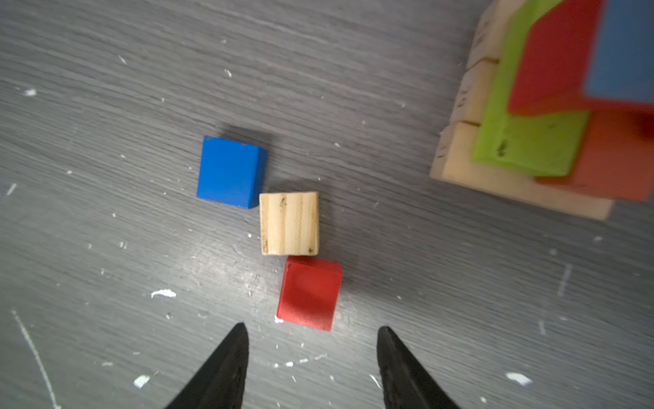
Give your best guess for how wide the tan cube at x=289, y=210 is. [cm] Reply in plain English. Answer: Somewhere near 2.9 cm.
What's the z-distance of the light blue block at x=232, y=165 from the camera, in cm? Reply in plain English. Answer: That's 11.1 cm.
Depth reading at the tan cube at x=289, y=210, in cm? Reply in plain English. Answer: Maybe 11.3 cm.
